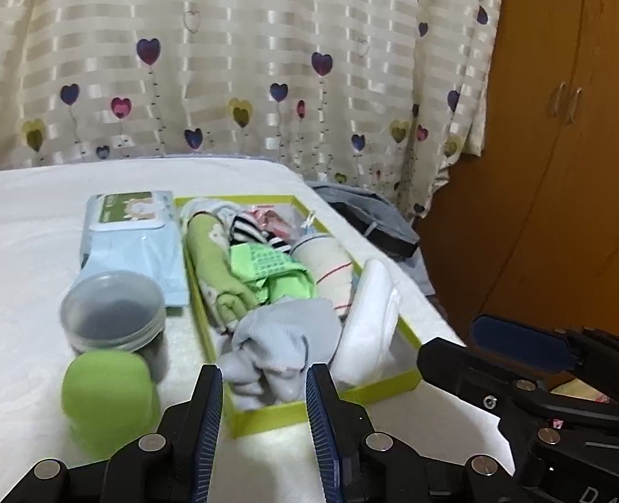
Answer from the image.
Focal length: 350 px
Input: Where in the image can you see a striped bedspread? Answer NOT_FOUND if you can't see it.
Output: NOT_FOUND
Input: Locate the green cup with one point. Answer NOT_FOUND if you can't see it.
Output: [107, 400]
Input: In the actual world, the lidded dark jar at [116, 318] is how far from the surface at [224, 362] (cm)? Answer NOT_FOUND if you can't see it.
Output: Estimated: 7.3 cm.
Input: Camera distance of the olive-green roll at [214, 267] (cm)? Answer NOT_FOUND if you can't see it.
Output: About 24.9 cm.
